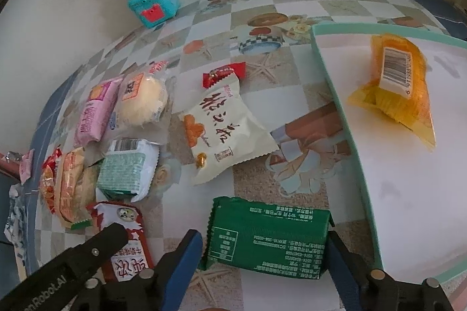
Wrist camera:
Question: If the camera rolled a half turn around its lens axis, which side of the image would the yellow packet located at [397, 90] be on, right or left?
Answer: left

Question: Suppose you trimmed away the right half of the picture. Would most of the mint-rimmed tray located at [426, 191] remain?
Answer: no

